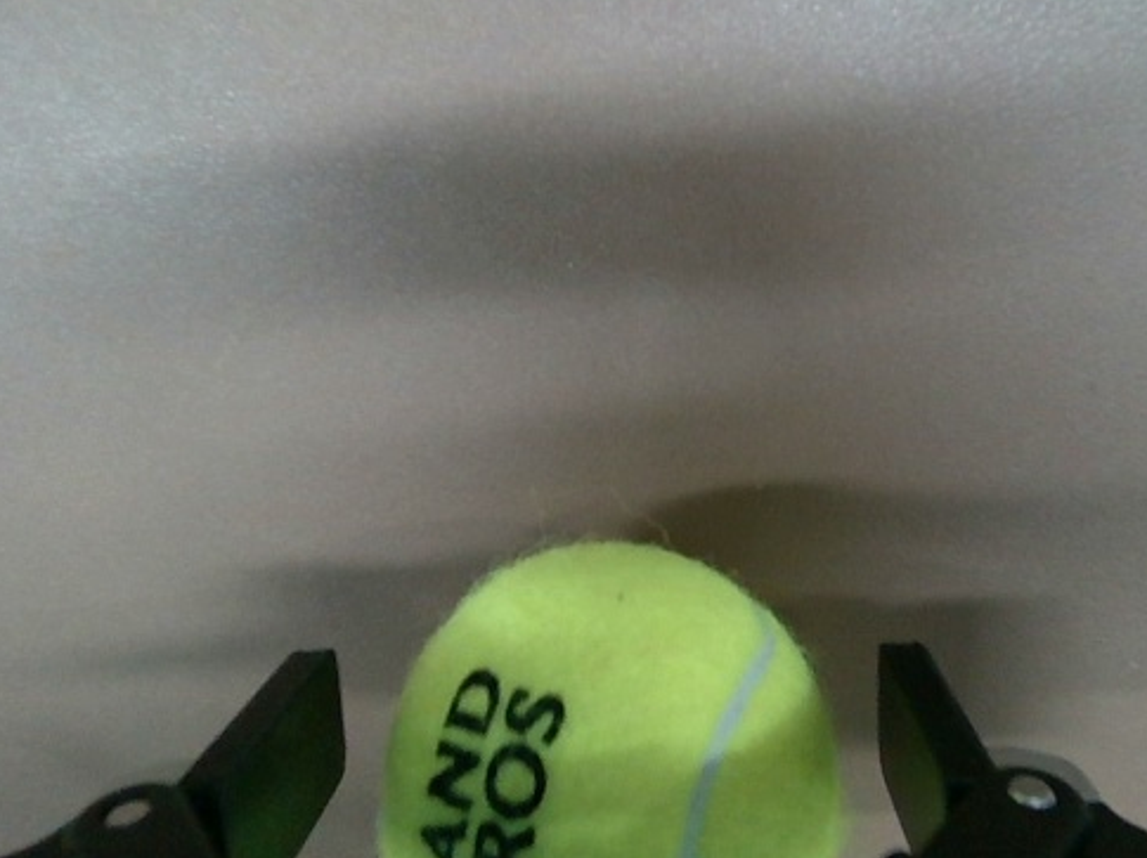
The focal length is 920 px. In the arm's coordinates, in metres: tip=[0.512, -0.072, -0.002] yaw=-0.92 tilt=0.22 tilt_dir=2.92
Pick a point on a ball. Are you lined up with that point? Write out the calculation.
Ball: pixel (611, 724)
Spot straight below the gripper: (619, 651)
Offset right in the picture: about 0.010 m
Offset up in the picture: about 0.024 m (as if seen from straight overhead; perspective puts the point's pixel below the landing spot)
Picture right, in the arm's axes = (cos(yaw), sin(yaw)) = (cos(-0.92), sin(-0.92)) = (0.606, -0.796)
Picture up, in the arm's axes = (-sin(yaw), cos(yaw)) = (0.796, 0.606)
Move = offset right * picture right + offset up * picture up = 0.010 * (0.606, -0.796) + 0.024 * (0.796, 0.606) = (0.025, 0.007) m
Goal = tip + move = (0.512, -0.072) + (0.025, 0.007) = (0.537, -0.065) m
Length of the move = sqrt(0.025^2 + 0.007^2) = 0.026 m
Lined up (within 0.02 m)? 0.026 >= 0.02, so no
